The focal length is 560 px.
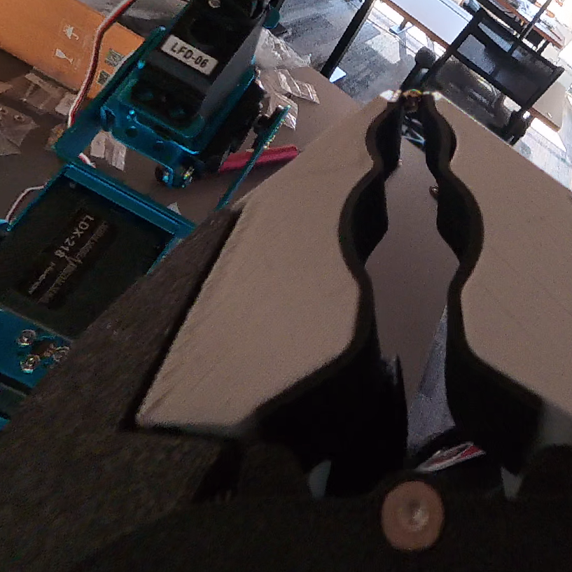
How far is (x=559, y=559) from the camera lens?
0.05 m

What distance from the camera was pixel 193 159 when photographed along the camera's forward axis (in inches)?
8.38

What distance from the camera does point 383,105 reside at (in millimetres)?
116

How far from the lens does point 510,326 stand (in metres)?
0.07

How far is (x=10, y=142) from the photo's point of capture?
0.49 m

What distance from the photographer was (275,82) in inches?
28.17

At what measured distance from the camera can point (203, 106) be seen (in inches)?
6.95

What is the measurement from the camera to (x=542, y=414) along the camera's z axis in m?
0.07
